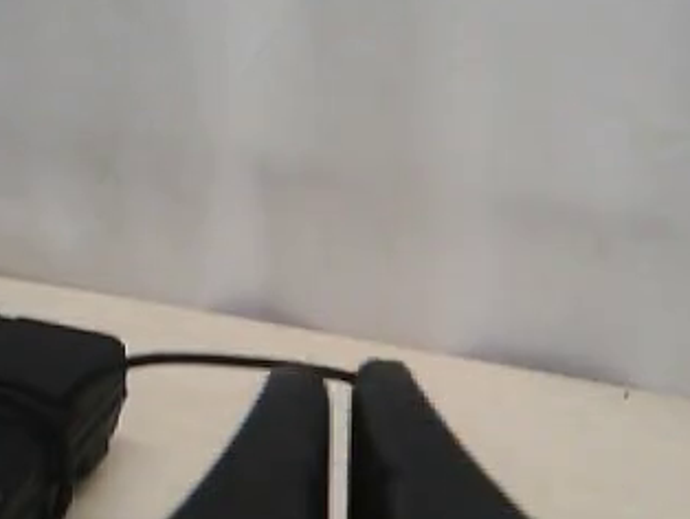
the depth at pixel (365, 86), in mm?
694
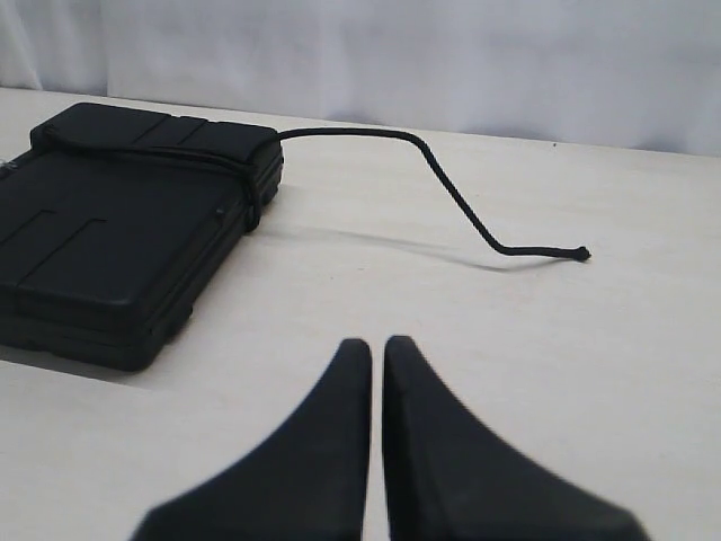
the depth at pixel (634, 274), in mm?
469
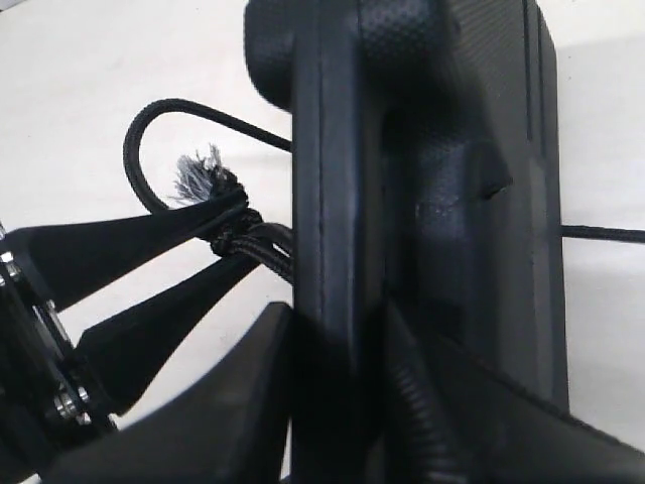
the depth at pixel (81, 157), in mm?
497
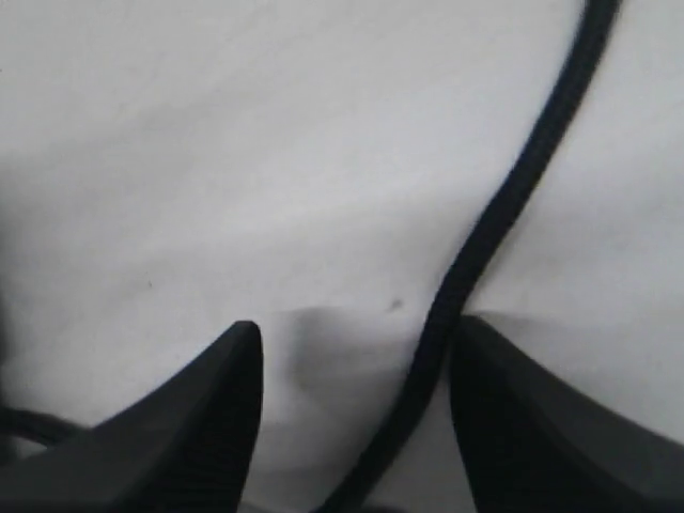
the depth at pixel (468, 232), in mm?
126
